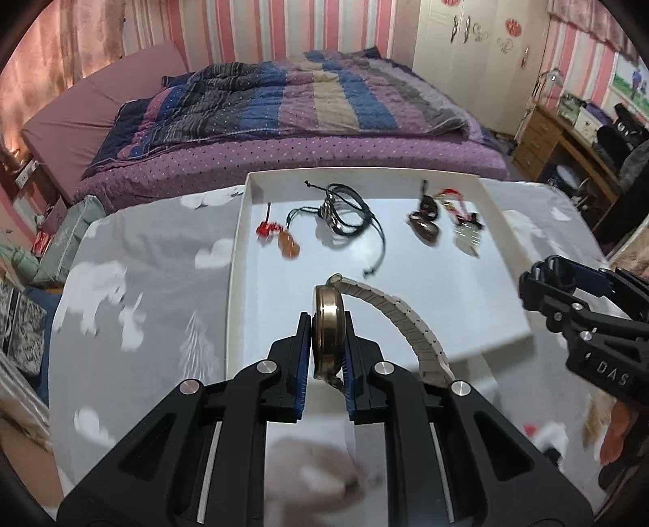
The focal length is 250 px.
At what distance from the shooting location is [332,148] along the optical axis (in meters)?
0.878

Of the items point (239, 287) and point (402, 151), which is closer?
point (239, 287)

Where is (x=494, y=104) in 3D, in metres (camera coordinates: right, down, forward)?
(1.817, -1.641, 1.827)

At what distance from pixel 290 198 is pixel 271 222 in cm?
4.3

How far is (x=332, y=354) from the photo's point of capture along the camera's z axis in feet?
0.299

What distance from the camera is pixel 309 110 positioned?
931 millimetres

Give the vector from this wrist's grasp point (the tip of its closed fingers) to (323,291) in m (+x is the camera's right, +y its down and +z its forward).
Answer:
(0.000, -0.021, -0.024)

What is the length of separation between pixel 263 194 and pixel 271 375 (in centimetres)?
26.7

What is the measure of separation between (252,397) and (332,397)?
148mm

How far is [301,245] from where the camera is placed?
0.269 metres

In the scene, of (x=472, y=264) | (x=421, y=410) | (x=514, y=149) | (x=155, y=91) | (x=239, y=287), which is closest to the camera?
(x=421, y=410)

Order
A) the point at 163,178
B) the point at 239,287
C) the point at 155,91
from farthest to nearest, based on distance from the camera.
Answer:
1. the point at 155,91
2. the point at 163,178
3. the point at 239,287

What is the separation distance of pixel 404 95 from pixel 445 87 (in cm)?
120.5

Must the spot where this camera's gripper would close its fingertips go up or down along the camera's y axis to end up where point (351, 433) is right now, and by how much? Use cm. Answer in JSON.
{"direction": "down", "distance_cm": 10.7}

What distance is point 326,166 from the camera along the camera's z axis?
0.903 metres

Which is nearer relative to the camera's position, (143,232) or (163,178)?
(143,232)

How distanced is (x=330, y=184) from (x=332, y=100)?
96.2cm

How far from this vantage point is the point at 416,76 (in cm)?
147.8

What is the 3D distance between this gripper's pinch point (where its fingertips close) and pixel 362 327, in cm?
10.0

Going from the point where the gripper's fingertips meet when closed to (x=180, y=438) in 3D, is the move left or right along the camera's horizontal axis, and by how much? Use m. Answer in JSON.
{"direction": "left", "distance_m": 0.034}

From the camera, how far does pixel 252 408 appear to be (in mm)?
56

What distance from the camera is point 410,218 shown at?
0.289 meters

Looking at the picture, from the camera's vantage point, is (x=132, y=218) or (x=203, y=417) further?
(x=132, y=218)

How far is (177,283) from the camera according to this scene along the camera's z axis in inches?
9.29

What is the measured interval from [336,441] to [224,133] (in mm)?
1049

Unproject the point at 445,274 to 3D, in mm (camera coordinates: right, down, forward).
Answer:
(134, 17, 254)

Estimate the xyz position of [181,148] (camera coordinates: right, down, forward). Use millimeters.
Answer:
(-610, -467, 869)
